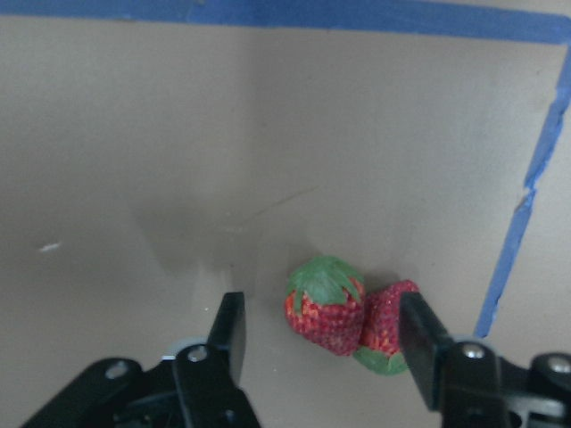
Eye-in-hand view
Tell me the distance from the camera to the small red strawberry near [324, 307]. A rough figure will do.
15 centimetres
